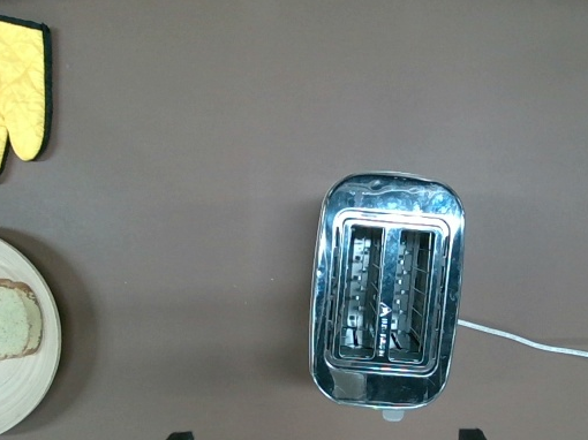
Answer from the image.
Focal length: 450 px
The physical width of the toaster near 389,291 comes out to 15.4 cm.
